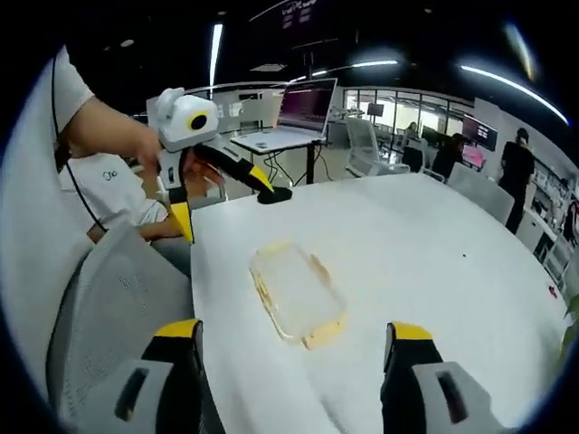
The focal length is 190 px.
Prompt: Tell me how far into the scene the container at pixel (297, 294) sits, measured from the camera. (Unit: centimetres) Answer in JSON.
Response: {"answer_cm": 28.6}

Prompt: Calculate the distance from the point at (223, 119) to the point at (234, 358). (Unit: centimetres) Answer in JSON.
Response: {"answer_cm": 591.0}

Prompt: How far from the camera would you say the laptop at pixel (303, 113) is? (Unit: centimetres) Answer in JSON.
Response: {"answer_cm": 66.3}

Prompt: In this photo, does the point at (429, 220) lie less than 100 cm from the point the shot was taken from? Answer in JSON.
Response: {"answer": true}

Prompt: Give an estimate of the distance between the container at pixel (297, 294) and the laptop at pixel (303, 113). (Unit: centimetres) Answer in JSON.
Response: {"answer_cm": 68.4}

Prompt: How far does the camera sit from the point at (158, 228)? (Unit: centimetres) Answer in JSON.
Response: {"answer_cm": 59.9}

